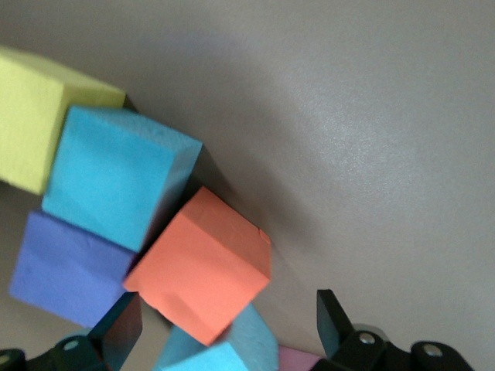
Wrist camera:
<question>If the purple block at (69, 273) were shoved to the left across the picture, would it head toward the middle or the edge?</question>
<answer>the edge</answer>
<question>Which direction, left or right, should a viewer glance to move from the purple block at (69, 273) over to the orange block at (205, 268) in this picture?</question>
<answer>right</answer>
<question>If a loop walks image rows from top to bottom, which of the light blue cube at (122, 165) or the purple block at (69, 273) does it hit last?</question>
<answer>the purple block</answer>
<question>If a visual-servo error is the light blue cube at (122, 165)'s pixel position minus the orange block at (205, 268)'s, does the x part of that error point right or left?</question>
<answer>left</answer>
